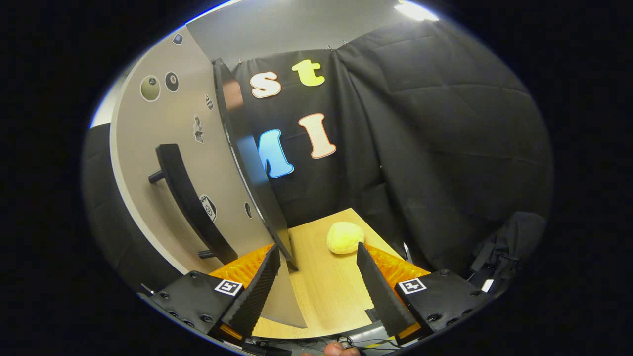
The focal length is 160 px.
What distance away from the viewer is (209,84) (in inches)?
10.24

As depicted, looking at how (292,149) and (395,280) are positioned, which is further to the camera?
(292,149)

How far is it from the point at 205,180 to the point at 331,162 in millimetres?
838

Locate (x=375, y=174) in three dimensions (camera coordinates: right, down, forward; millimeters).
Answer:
(370, -51, 964)

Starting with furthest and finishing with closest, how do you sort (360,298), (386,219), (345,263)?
1. (386,219)
2. (345,263)
3. (360,298)

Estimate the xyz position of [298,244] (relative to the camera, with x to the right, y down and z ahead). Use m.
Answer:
(-0.099, 0.380, 0.772)

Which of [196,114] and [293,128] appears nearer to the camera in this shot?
[196,114]

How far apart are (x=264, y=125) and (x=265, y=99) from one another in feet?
0.663

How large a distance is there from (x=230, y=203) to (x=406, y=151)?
800 mm

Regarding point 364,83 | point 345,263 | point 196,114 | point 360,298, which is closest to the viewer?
point 196,114

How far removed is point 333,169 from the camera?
0.995 metres

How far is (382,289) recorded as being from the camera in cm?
7.2

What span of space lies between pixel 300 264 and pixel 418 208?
699mm

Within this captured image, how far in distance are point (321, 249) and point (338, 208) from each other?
0.414 metres

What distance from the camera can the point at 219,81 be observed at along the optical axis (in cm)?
30.3

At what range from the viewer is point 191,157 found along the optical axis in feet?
0.551

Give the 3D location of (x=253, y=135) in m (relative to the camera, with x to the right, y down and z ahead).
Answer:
(-0.374, -0.311, 0.838)

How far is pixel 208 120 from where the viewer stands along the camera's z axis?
255 millimetres

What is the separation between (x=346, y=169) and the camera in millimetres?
1013

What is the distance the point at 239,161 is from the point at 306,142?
59.6cm

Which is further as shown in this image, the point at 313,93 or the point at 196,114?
the point at 313,93

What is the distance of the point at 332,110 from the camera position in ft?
3.010

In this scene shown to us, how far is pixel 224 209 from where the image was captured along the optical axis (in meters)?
0.237
